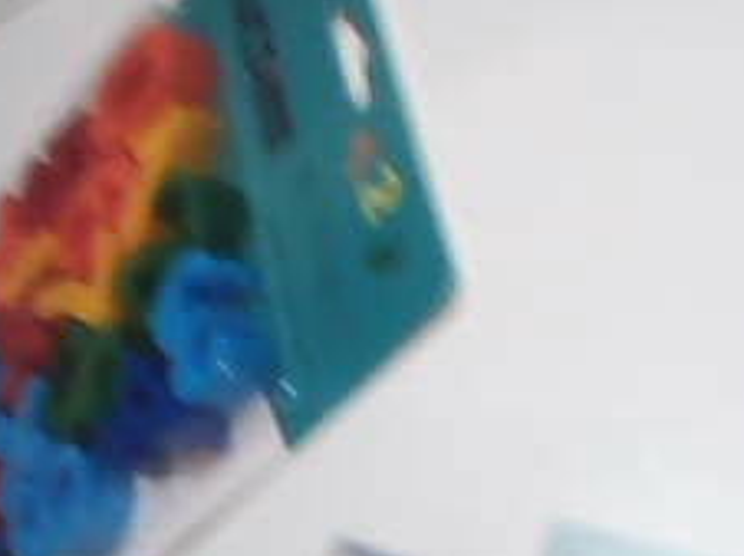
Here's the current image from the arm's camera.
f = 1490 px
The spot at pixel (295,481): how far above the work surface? 0.0 centimetres
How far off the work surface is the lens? 15.9 centimetres
